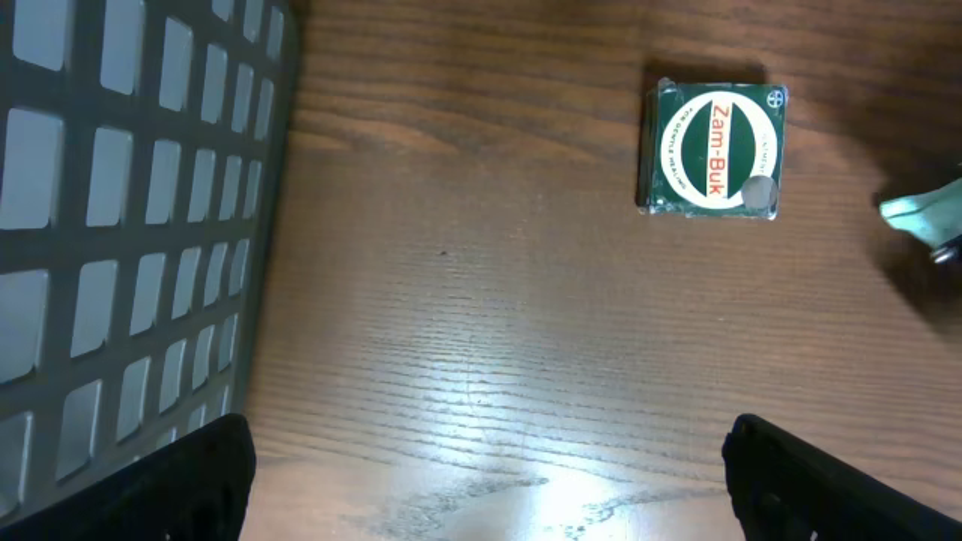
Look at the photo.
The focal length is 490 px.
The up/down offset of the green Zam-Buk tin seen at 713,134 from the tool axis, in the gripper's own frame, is 29 mm up.
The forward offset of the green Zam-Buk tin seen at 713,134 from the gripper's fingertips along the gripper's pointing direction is 168 mm.
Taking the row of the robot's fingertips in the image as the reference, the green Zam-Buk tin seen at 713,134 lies above it.
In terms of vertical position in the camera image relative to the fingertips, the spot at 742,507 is further down.
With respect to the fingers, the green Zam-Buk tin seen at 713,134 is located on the right.
